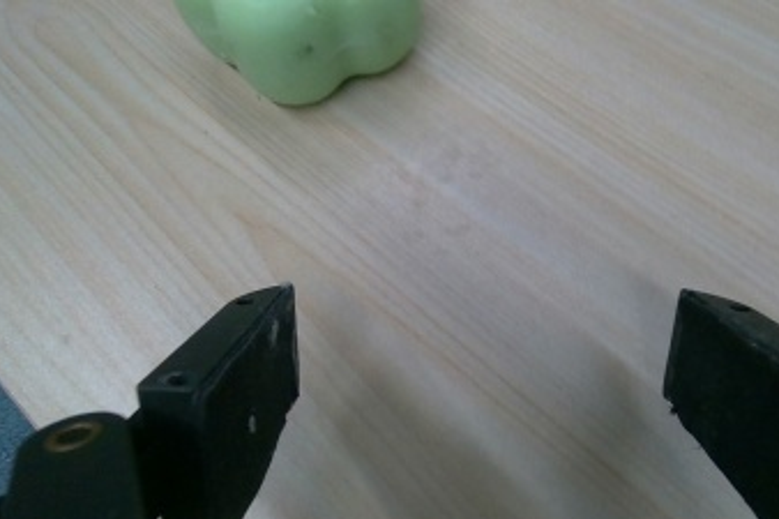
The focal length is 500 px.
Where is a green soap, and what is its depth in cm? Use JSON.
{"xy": [298, 44], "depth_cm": 11.8}
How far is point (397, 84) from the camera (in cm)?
14.5
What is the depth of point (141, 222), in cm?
13.3
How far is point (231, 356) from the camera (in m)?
0.069
